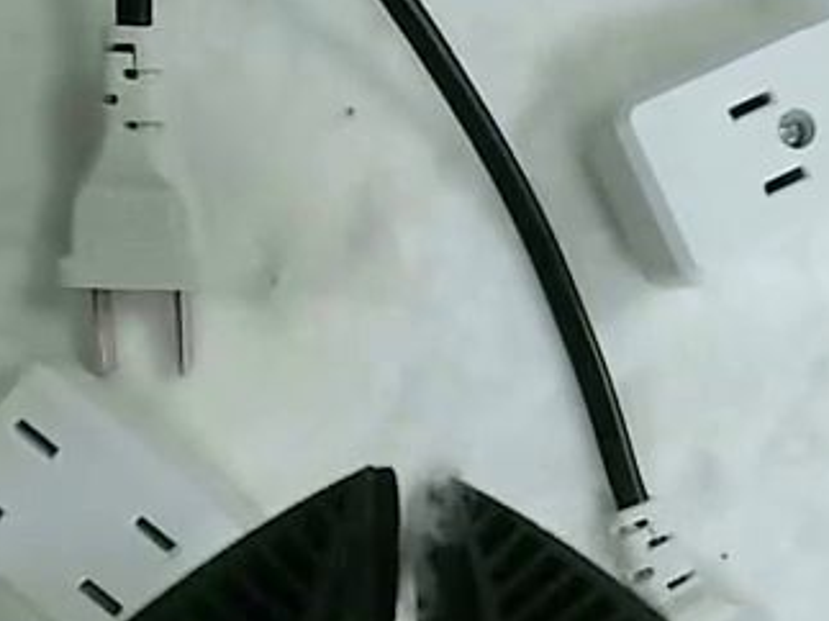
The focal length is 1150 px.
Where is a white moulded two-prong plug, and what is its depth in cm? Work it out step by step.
Pixel: (134, 232)
Edge pixels: (77, 193), (199, 209)
Size in pixels = √((199 - 77)² + (209 - 193)²) = 123 px
Actual size ≈ 1.8 cm
Distance = focal length · actual size / size in pixels = 1150 · 1.8 / 123 = 16.8 cm
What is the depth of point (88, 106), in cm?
18.4
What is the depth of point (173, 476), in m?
0.167
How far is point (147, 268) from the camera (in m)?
0.173
